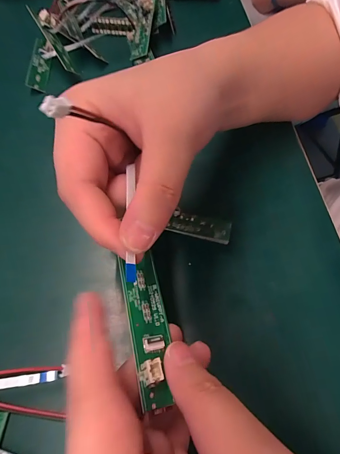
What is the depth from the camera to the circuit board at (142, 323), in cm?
13.3
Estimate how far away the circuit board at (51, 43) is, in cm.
29.8
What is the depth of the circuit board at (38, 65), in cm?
30.4
